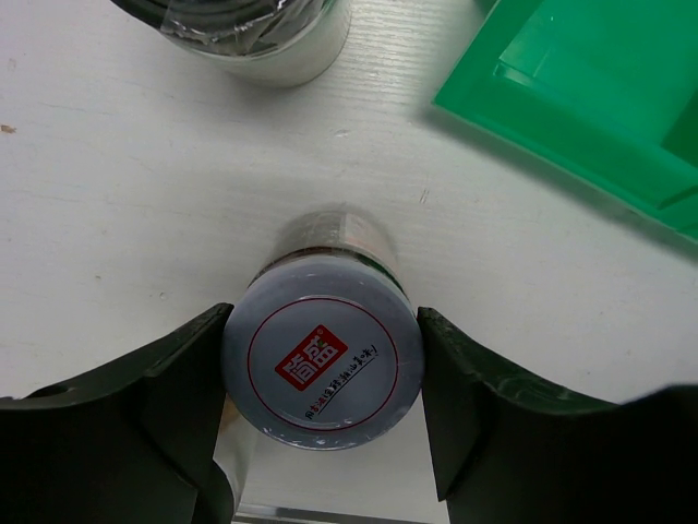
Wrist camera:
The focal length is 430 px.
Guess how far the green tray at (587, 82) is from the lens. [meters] Seen from the camera, the green tray at (587, 82) lies at a depth of 0.189 meters.
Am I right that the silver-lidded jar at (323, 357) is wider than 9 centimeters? No
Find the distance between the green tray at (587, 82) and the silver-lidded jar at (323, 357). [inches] Between the green tray at (587, 82) and the silver-lidded jar at (323, 357), the distance is 6.7 inches.
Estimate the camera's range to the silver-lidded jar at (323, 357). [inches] The depth of the silver-lidded jar at (323, 357) is 4.8 inches.
